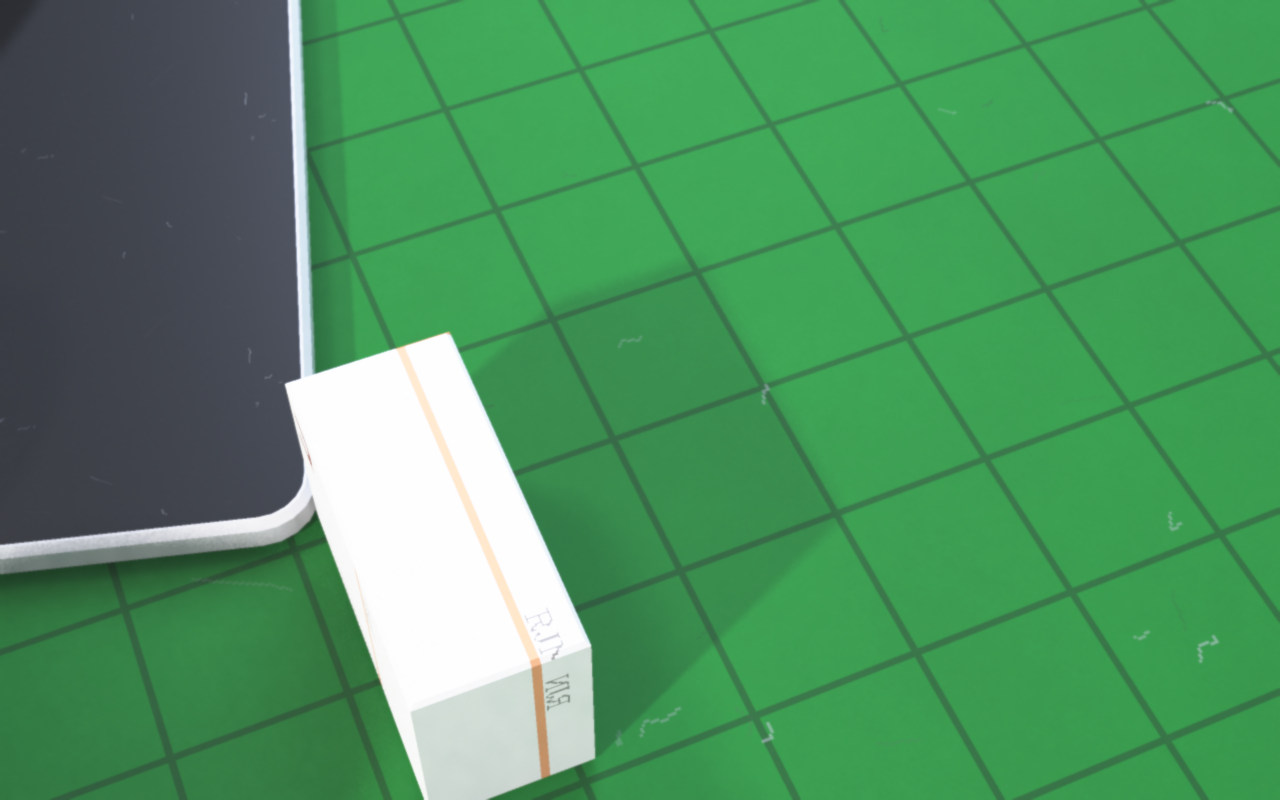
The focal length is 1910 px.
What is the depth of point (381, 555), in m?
0.30
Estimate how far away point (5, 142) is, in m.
0.40
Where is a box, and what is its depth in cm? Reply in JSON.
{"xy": [446, 572], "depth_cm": 30.3}
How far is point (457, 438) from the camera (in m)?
0.32
